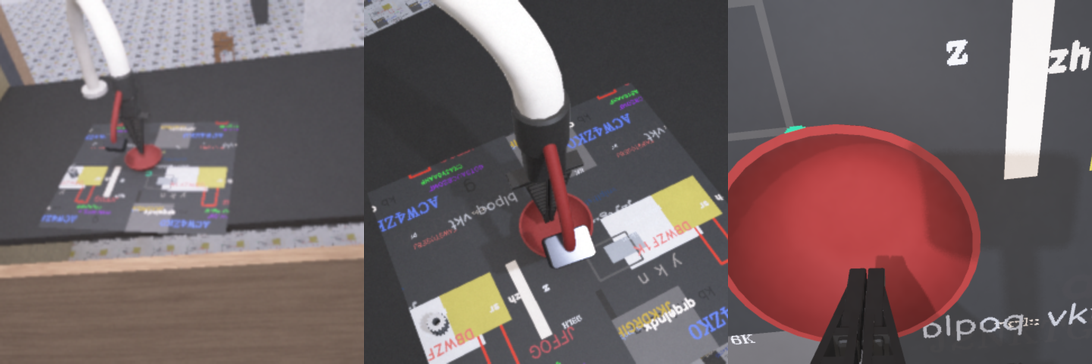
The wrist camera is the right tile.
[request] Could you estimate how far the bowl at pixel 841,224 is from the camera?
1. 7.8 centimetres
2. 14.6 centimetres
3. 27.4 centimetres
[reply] 2
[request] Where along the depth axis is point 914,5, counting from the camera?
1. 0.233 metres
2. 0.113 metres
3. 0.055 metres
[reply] 2
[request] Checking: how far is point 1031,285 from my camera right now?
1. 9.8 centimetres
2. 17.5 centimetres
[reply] 2
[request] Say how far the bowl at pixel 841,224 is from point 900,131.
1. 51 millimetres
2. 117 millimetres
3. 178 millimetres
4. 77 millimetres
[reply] 1
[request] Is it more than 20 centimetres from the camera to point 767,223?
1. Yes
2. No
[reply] 2
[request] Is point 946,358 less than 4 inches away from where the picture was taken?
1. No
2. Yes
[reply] 1
